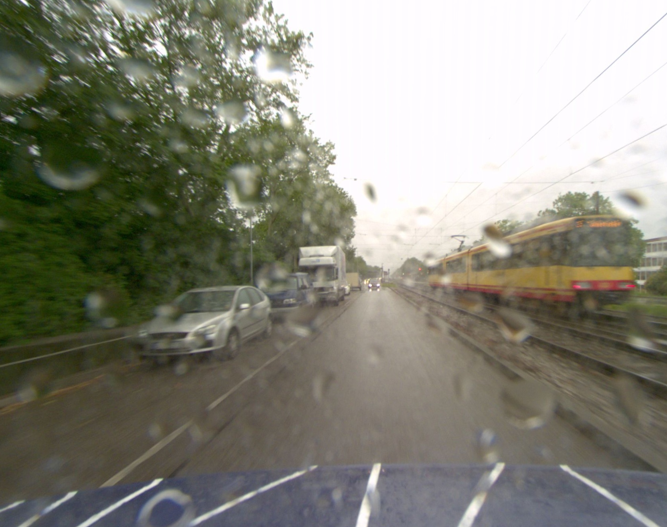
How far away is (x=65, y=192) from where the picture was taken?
11896mm

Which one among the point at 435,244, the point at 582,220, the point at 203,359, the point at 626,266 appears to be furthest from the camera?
the point at 435,244

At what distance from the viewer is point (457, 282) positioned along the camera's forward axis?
27.8m

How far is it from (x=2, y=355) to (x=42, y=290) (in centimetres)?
167

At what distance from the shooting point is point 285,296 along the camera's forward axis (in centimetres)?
1392

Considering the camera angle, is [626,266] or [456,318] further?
[456,318]

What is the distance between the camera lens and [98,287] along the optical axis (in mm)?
11844

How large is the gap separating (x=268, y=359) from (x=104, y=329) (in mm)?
6829

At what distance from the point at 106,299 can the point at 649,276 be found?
16355 mm

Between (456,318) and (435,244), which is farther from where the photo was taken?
(435,244)

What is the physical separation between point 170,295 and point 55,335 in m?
5.41

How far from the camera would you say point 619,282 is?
9701mm

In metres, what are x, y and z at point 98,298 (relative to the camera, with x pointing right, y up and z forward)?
(-6.79, -1.07, 11.70)

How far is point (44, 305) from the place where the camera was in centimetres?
1003

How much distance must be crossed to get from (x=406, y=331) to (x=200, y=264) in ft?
35.5

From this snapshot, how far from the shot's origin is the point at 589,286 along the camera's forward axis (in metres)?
10.1

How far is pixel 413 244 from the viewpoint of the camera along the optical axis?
43775 millimetres

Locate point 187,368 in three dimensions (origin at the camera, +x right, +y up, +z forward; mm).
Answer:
(-2835, -2118, 7620)

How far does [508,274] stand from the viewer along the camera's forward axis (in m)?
16.4

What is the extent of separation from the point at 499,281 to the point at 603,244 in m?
6.79

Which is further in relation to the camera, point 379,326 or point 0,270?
point 379,326

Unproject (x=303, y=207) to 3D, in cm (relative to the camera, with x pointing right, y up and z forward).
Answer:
(-322, 691, 4664)

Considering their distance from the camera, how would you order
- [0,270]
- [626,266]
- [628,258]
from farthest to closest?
[628,258] → [626,266] → [0,270]
